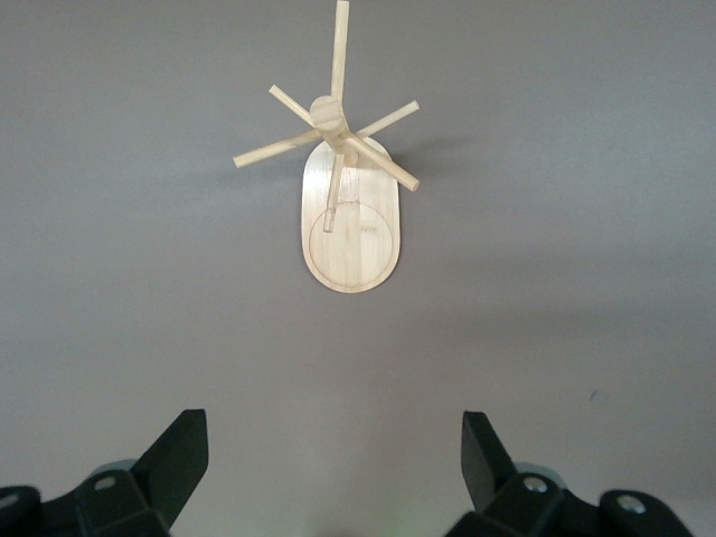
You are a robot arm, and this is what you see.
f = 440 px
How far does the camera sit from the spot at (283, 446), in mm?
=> Depth: 670 mm.
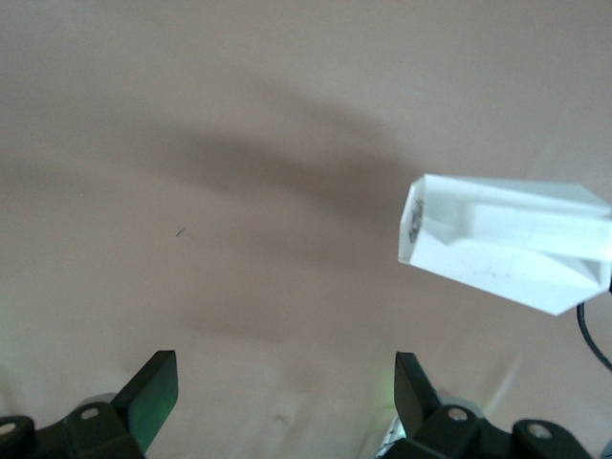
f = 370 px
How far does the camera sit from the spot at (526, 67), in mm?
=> Depth: 614 mm.
